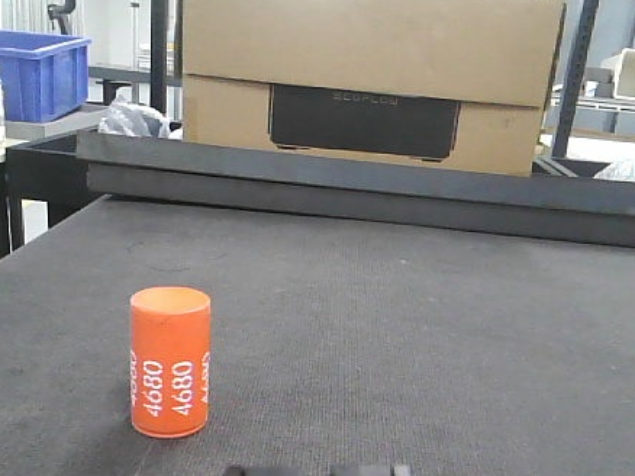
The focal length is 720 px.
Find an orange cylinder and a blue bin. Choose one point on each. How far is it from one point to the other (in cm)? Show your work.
Orange cylinder: pixel (171, 363), depth ~ 39.5 cm
Blue bin: pixel (34, 83), depth ~ 147.5 cm
Gap in the image plane ~ 68.4 cm
Depth gap = 147.5 - 39.5 = 108.0 cm
Total distance = sqrt(gap in the image plane**2 + depth gap**2) = sqrt(68.4**2 + 108.0**2) = 127.8 cm
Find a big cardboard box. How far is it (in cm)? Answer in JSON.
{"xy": [371, 80], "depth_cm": 88.8}
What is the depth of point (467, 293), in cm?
69.9
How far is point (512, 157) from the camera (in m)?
0.93
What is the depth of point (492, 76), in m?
0.89
